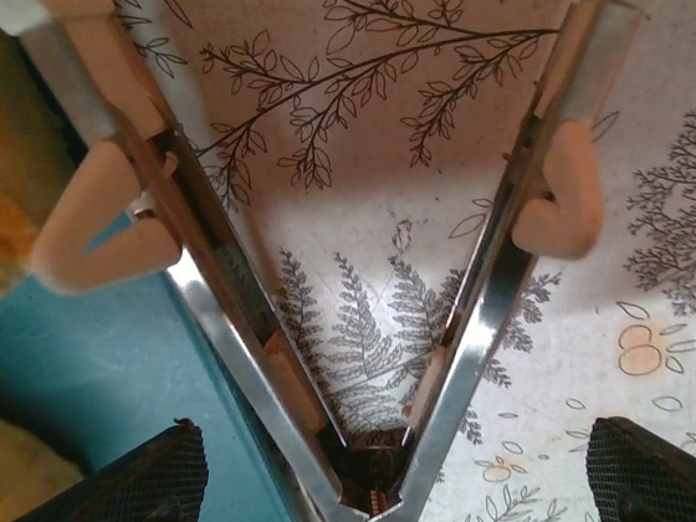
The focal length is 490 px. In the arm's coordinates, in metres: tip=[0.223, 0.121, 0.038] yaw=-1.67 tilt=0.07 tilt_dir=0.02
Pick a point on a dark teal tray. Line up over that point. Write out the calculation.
Dark teal tray: at (95, 372)
Where the gripper would land: (397, 362)
Error right in the image ≈ -0.077 m
Error up in the image ≈ 0.001 m
Image right, in the arm's axes = (cos(yaw), sin(yaw)) = (cos(-1.67), sin(-1.67)) = (-0.099, -0.995)
Image up, in the arm's axes = (-sin(yaw), cos(yaw)) = (0.995, -0.099)
Move = error right × image right + error up × image up = -0.077 × (-0.099, -0.995) + 0.001 × (0.995, -0.099) = (0.009, 0.077) m
Goal = tip + move = (0.223, 0.121) + (0.009, 0.077) = (0.232, 0.198) m
Distance to move = √(0.009² + 0.077²) = 0.078 m
Already lined up (within 0.02 m)? 0.078 ≥ 0.02, so no
